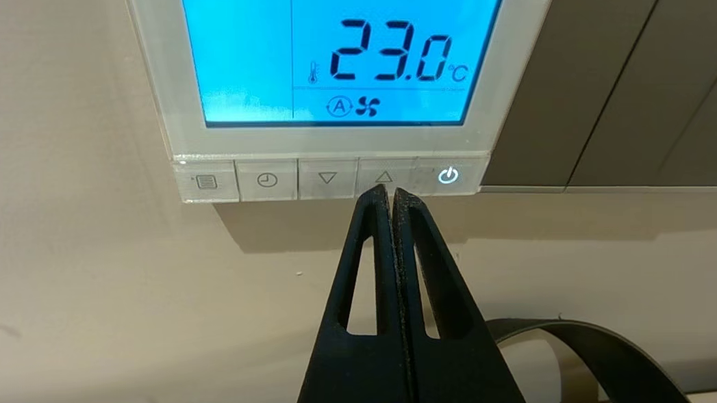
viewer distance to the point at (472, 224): 175 mm.
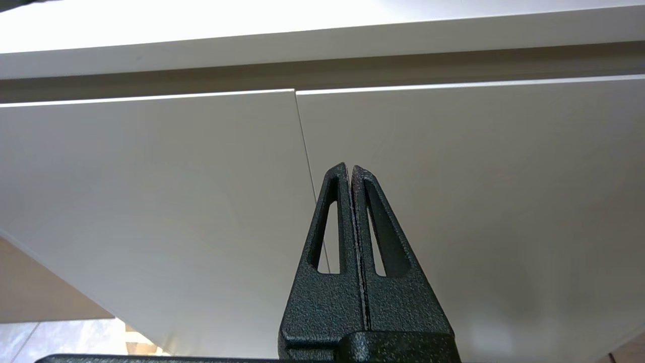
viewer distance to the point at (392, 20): 244 mm.
